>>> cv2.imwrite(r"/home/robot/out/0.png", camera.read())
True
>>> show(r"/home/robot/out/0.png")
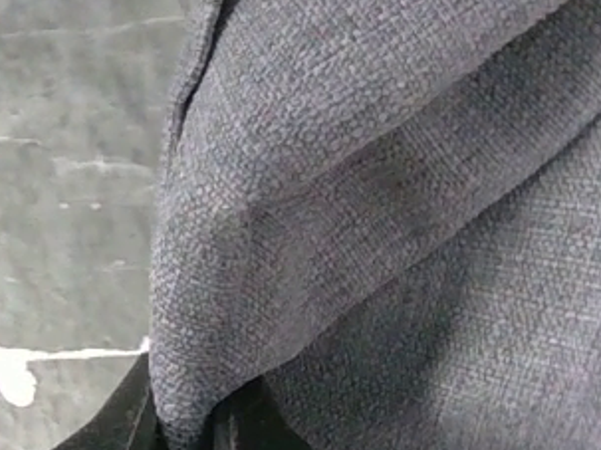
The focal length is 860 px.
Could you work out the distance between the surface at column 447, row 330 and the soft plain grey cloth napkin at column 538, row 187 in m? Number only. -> 0.027
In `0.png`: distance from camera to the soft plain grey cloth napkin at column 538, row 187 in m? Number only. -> 0.136
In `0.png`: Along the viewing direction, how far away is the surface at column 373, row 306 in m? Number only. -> 0.147
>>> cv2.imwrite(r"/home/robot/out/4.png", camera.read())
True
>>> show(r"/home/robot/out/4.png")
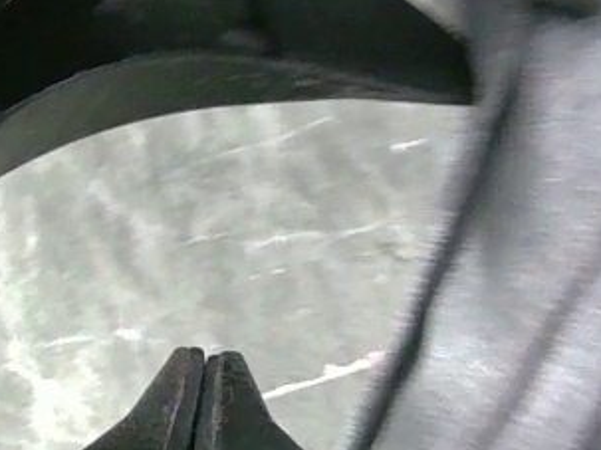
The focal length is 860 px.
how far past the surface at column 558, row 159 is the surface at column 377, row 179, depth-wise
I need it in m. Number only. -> 0.054
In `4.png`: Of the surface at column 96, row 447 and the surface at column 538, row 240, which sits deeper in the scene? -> surface at column 538, row 240
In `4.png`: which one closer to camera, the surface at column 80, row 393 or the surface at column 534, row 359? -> surface at column 534, row 359
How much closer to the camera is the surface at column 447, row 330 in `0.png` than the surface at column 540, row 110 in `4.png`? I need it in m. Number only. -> 0.031
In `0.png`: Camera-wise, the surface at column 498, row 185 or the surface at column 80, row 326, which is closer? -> surface at column 498, row 185
